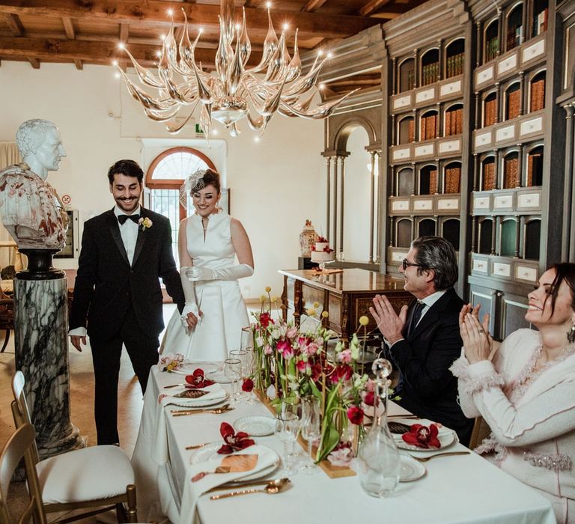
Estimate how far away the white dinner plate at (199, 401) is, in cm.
205.1
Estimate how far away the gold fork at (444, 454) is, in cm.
161.4
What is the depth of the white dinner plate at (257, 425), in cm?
184.6
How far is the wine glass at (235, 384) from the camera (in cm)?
207.2
